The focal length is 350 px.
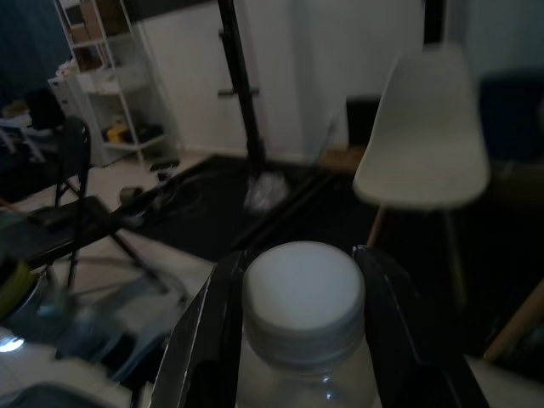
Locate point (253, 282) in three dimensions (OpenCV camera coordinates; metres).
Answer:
(-0.005, 0.021, 0.088)

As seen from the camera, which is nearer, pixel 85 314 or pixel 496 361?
pixel 85 314

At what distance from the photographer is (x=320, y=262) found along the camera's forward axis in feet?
0.297

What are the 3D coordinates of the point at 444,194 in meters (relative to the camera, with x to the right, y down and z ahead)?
(0.416, -0.015, 0.845)

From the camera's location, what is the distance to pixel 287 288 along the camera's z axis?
0.085m

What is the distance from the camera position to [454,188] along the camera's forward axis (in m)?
0.848

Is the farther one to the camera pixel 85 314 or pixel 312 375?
pixel 85 314

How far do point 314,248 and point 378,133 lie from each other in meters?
0.931

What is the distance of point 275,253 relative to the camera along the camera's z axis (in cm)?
9.5

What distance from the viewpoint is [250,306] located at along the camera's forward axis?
0.085 meters

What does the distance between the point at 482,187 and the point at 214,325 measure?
92.6 centimetres

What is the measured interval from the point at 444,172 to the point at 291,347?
0.921 meters

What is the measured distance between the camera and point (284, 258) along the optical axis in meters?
0.091

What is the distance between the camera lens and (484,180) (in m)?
0.845

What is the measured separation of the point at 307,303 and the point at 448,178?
2.968 feet

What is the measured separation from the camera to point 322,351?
7.7cm
